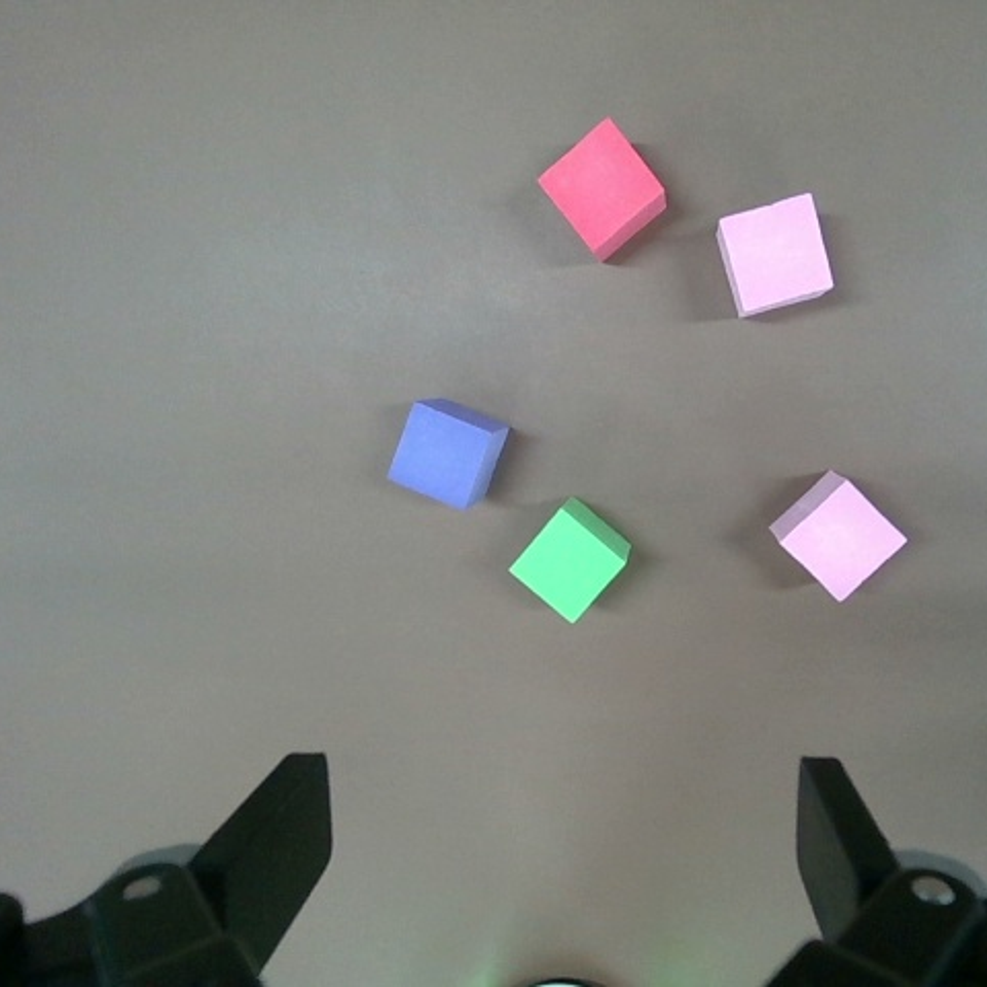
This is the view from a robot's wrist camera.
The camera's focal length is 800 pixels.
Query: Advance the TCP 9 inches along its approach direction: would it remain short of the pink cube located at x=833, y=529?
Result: Yes.
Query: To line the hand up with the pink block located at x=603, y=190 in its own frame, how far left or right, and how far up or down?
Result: 0.1 inches right; 9.2 inches up.
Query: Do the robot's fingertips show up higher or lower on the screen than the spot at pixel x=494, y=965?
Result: Higher.
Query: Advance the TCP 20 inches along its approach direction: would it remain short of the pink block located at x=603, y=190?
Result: No.
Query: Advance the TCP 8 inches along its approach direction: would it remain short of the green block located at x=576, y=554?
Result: Yes.
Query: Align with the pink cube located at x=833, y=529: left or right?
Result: right
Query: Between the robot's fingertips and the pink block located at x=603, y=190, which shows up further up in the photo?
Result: The pink block located at x=603, y=190.
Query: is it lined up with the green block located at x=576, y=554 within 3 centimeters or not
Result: Yes.
